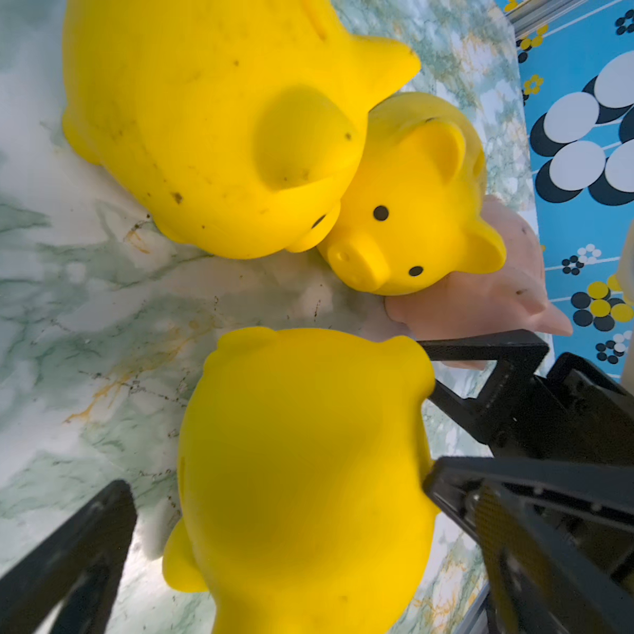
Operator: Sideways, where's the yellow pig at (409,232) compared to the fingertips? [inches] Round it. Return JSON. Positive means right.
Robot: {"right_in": 2}
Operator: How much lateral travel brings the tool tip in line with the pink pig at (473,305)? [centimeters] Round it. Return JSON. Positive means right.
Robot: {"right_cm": 12}
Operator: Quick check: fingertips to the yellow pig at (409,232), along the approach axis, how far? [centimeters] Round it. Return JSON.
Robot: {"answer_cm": 11}
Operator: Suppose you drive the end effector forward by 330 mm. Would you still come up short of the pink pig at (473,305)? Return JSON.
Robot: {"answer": false}
